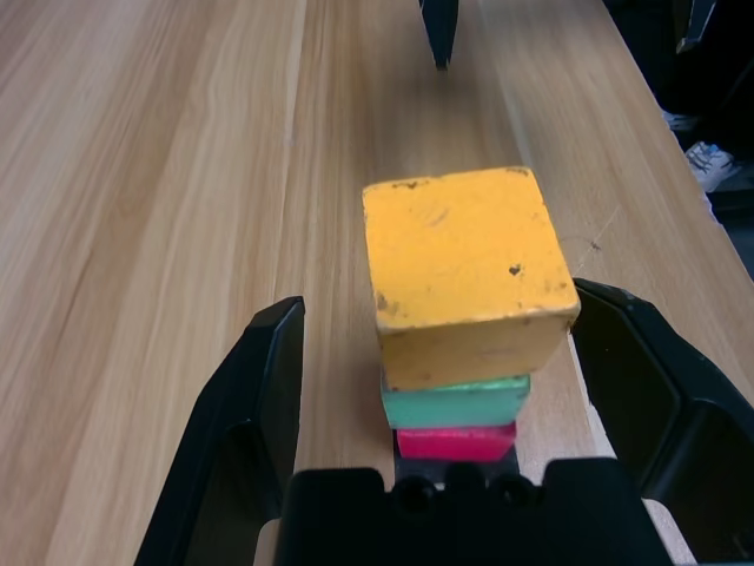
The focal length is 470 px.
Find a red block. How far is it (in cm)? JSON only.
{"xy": [475, 442], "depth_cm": 15.8}
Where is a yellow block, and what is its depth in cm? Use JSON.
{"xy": [477, 300], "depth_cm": 9.4}
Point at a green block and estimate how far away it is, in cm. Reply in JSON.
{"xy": [483, 403], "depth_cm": 13.0}
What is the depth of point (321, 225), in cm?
25.5
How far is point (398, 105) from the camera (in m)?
0.302
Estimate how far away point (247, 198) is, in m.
0.270
